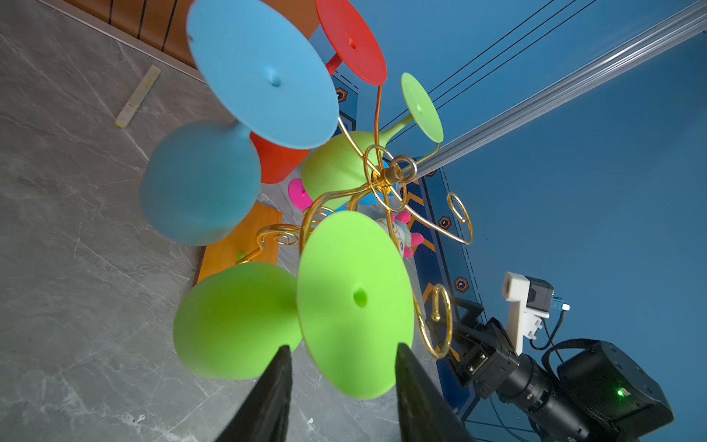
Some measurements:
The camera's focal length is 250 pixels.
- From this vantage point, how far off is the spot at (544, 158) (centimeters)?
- approx. 68.7 centimeters
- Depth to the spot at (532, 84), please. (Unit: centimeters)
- approx. 66.5 centimeters
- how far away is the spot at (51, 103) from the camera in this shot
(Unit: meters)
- approx. 0.319 meters
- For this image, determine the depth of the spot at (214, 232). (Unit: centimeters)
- approx. 20.3 centimeters
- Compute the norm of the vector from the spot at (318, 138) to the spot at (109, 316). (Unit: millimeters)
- approx. 349 millimeters
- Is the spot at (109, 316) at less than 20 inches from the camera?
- yes
